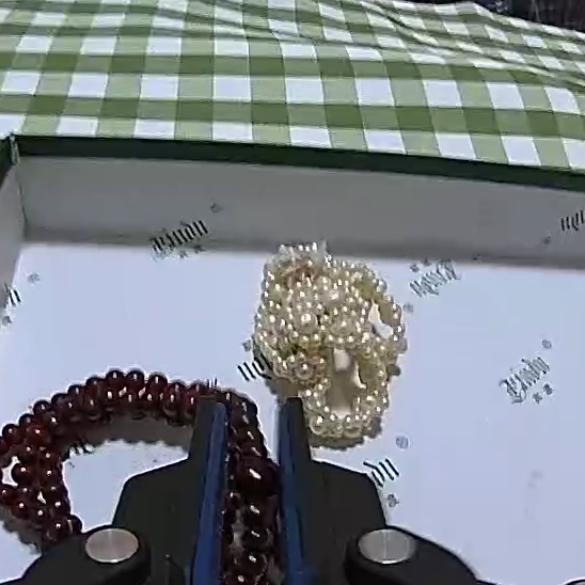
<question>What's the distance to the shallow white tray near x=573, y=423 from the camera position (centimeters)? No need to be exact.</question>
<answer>16 centimeters</answer>
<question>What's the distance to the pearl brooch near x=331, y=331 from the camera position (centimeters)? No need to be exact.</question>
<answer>15 centimeters</answer>
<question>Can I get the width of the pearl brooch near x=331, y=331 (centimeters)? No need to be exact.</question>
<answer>4 centimeters</answer>
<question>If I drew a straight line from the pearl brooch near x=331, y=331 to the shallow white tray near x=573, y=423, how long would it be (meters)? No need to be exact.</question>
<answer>0.08 meters</answer>
